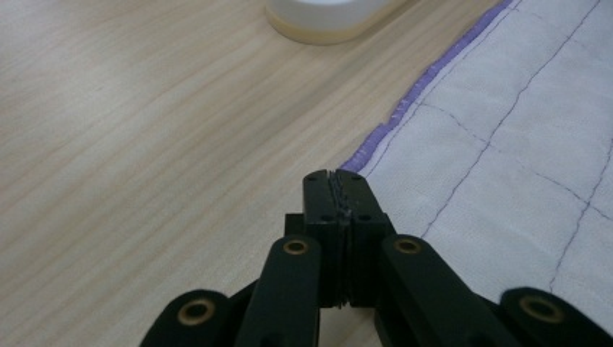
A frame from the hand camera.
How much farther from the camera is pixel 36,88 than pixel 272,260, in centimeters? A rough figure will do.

9 cm.

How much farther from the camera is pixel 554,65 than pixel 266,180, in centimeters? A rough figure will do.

3 cm.

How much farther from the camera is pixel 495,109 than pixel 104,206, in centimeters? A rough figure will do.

2 cm.

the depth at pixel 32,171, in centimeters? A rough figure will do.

Pixel 32,171 sits about 14 cm away.

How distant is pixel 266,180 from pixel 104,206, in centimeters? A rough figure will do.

Roughly 7 cm in a straight line.

